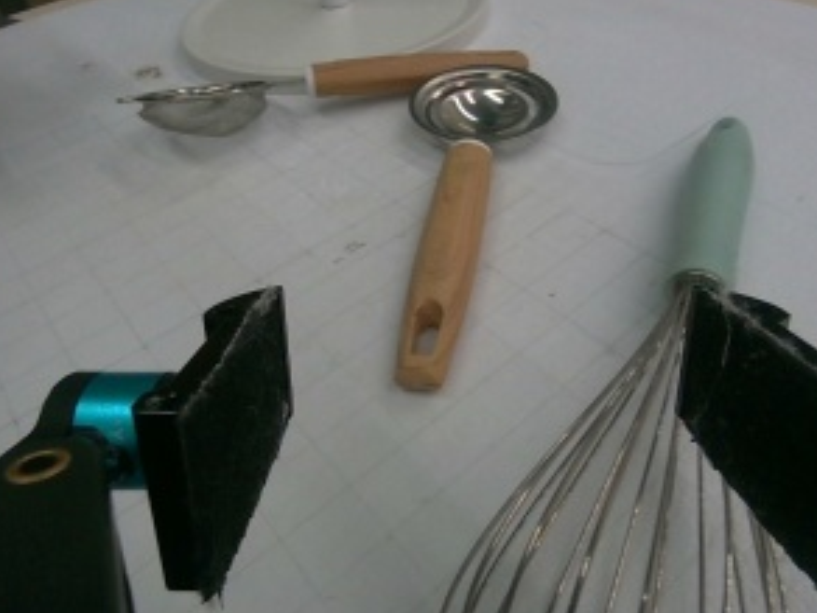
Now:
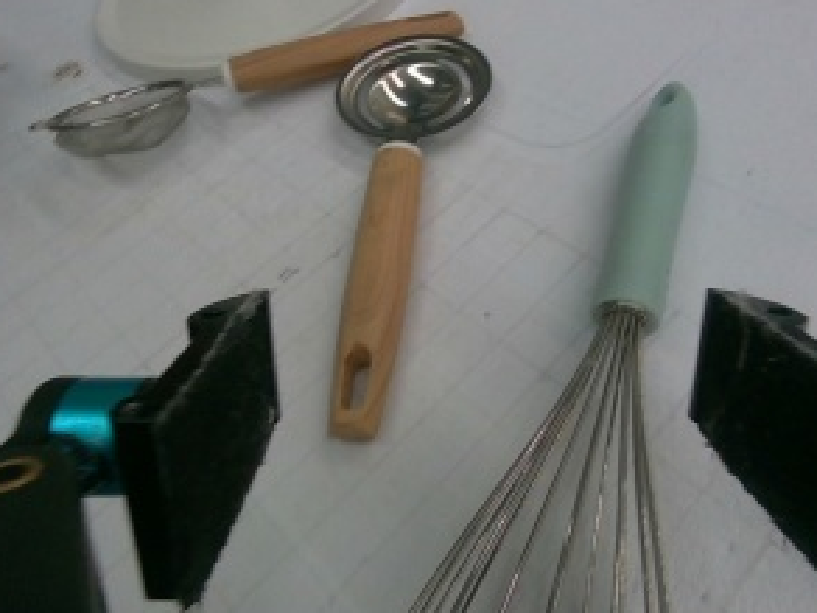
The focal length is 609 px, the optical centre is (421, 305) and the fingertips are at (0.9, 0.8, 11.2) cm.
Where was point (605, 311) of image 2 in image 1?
[677, 284]
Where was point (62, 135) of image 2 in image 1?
[148, 106]
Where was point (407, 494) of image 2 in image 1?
[470, 443]
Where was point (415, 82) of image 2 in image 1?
[486, 100]
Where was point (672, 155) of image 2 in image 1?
[735, 166]
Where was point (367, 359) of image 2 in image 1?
[438, 315]
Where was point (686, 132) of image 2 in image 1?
[746, 152]
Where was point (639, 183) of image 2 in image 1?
[704, 186]
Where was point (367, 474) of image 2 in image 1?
[430, 423]
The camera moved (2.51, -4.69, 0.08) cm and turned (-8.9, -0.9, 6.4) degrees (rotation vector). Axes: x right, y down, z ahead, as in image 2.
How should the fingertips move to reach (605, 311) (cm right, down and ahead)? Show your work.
Same point in image 1: (677, 284)
Lens distortion: small
Without the rotation = (677, 284) rotated by (8.9, 0.9, -6.4) degrees = (685, 158)
Parallax in y = 158 - 311 = -153 px
Pixels from centre = 158 - 305 = -147 px
Depth = (focal length · move down - pixels from centre · move ahead) / parallax = (609 · (-4.69) - (-147) · 0.08) / (-153) = (-2856.21 - (-11.76)) / (-153) = -2844.45 / (-153) = 18.6 cm
Right of the camera = (x - centre x) · depth / focal length = (605 - 421) · 18.6 / 609 = 5.6 cm
Down from the camera = (y - centre y) · depth / focal length = (311 - 305) · 18.6 / 609 = 0.2 cm
From the fingertips = (right, down, depth) - fingertips = (5.6, 0.2, 18.6) - (0.9, 0.8, 11.2) = (4.7, -0.6, 7.4) cm
Between the fingers? no
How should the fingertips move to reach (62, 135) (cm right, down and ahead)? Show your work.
Same point in image 1: (148, 106)
Lens distortion: small
Without the rotation = (148, 106) rotated by (8.9, 0.9, -6.4) degrees = (116, 31)
Parallax in y = 31 - 135 = -104 px
Pixels from centre = 31 - 305 = -274 px
Depth = (focal length · move down - pixels from centre · move ahead) / parallax = (609 · (-4.69) - (-274) · 0.08) / (-104) = (-2856.21 - (-21.92)) / (-104) = -2834.29 / (-104) = 27.3 cm
Right of the camera = (x - centre x) · depth / focal length = (62 - 421) · 27.3 / 609 = -16.1 cm
Down from the camera = (y - centre y) · depth / focal length = (135 - 305) · 27.3 / 609 = -7.6 cm
From the fingertips = (right, down, depth) - fingertips = (-16.1, -7.6, 27.3) - (0.9, 0.8, 11.2) = (-17.0, -8.4, 16.1) cm
Between the fingers? no
